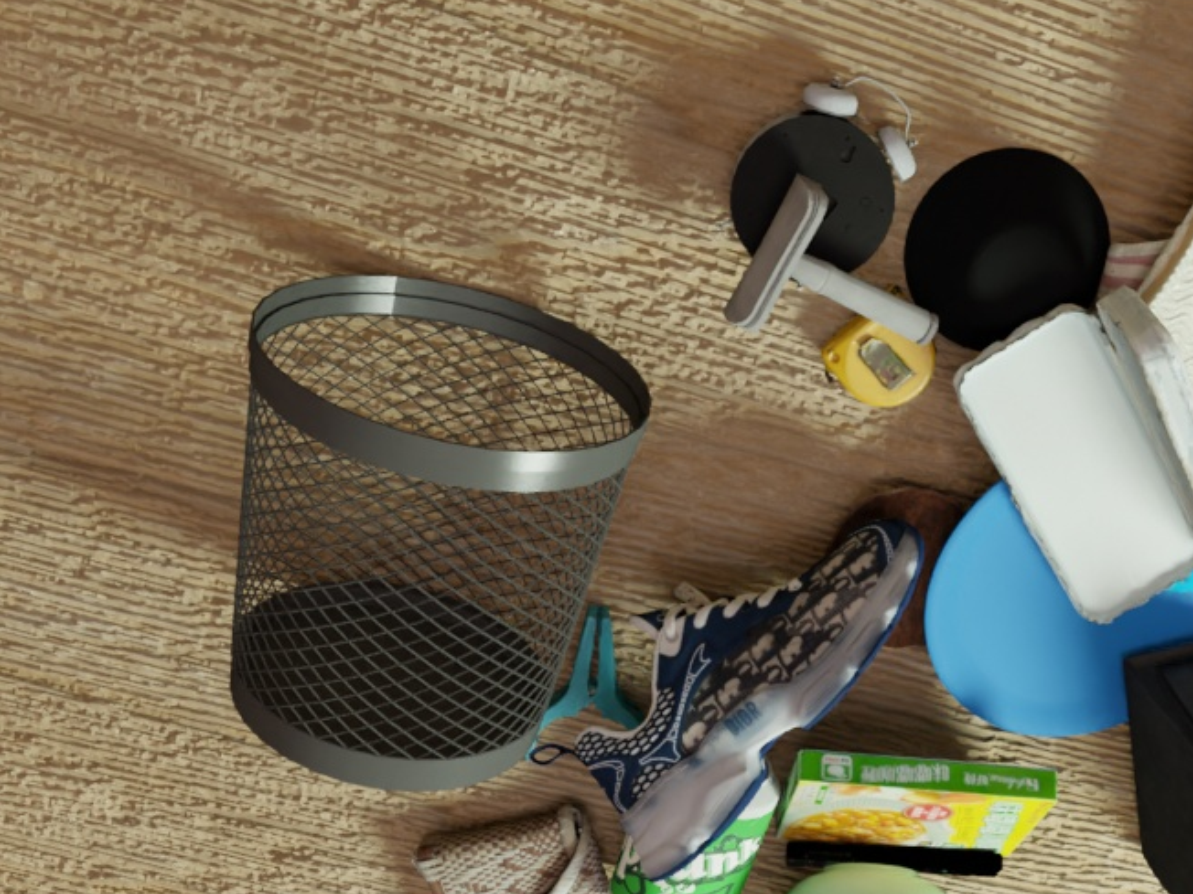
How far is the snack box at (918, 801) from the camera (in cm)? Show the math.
Edge pixels: (787, 790), (1053, 808)
Actual size parallel to the image plane ≈ 17.8 cm
Size in pixels = √((1053 - 787)² + (808 - 790)²) = 267 px
Focal length ≈ 1680 px
Distance from the camera = focal length × actual size / size in pixels = 1680 × 17.8 / 267 = 112.0 cm
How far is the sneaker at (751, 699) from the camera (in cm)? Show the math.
Edge pixels: (910, 527), (631, 853)
Actual size parallel to the image plane ≈ 26.5 cm
Size in pixels = √((910 - 631)² + (853 - 527)²) = 429 px
Distance from the camera = focal length × actual size / size in pixels = 1680 × 26.5 / 429 = 103.8 cm
